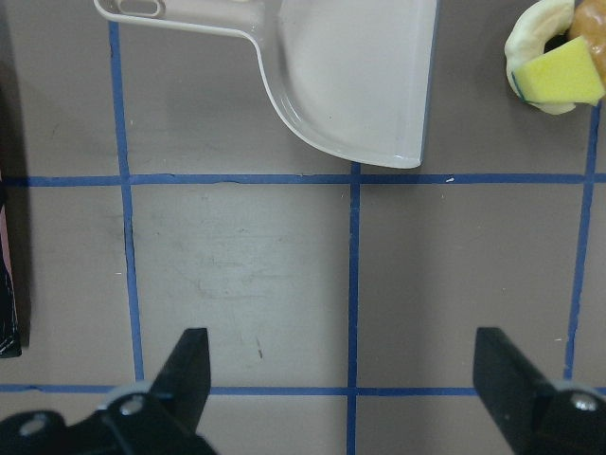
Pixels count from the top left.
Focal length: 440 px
- Let me know the depth of the spot at pixel x=231, y=20. Report lengths in cm. Leave out the unit.
= 38.0
- Let me know the depth of the spot at pixel x=500, y=288. Report lengths in cm. Leave out the unit.
= 47.3
- Let me know the depth of the spot at pixel x=38, y=65. Report lengths in cm. Leave out the unit.
= 43.7
- Let me know the depth of the spot at pixel x=164, y=35. Report lengths in cm. Leave out the unit.
= 42.9
- Let me know the depth of the spot at pixel x=193, y=434. Report lengths in cm. Leave out the unit.
= 7.9
- Let me know the depth of the spot at pixel x=315, y=316. Report lengths in cm. Leave out the unit.
= 48.3
